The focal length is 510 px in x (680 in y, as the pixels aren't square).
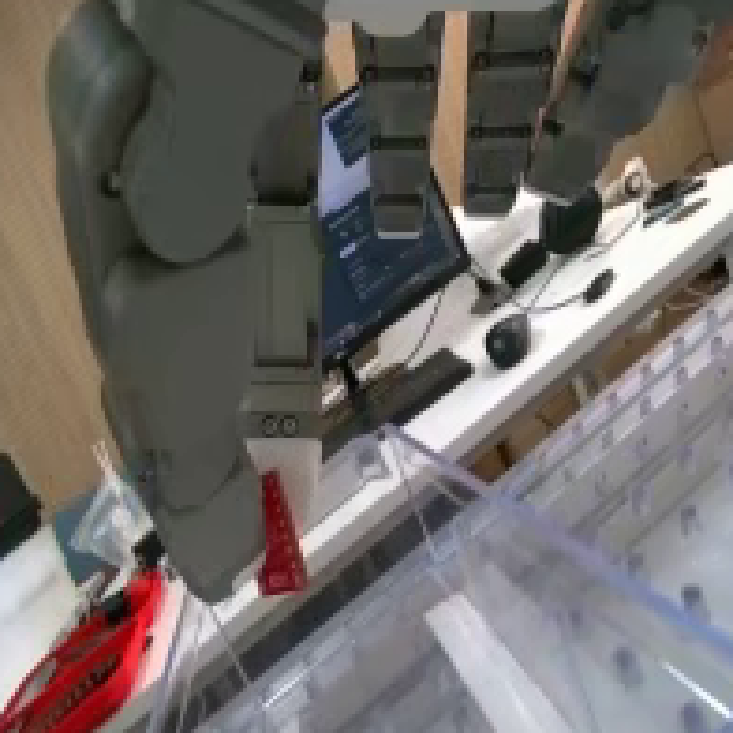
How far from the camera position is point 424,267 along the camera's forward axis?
0.943 meters

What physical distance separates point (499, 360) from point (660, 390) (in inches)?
15.82

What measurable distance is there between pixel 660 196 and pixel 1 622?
1.262m

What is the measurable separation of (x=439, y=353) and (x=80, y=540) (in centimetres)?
65.7

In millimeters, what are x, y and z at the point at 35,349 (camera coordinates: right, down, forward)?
(-1538, -59, 2347)

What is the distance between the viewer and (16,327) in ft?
7.644

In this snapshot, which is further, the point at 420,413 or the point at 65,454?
the point at 65,454

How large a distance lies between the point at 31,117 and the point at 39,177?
203 millimetres

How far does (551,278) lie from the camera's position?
0.916 meters

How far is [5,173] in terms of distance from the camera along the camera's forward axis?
2.299 meters

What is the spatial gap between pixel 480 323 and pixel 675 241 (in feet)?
1.127

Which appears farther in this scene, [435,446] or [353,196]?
[353,196]

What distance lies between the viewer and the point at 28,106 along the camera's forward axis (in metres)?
2.309

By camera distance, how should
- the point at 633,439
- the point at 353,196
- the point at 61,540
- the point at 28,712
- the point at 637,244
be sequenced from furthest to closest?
the point at 61,540, the point at 353,196, the point at 637,244, the point at 28,712, the point at 633,439

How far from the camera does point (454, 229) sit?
0.945 metres

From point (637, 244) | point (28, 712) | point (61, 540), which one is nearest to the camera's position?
point (28, 712)

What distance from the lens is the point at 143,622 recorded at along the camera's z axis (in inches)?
24.14

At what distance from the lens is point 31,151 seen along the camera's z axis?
231.5 cm

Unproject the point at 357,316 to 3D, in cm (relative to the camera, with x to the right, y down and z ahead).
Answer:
(-1.8, -6.9, 94.0)

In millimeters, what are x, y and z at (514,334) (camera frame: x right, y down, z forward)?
(192, -31, 672)

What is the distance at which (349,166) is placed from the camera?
95.0cm

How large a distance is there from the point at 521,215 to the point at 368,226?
341 mm

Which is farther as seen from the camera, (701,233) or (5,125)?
(5,125)
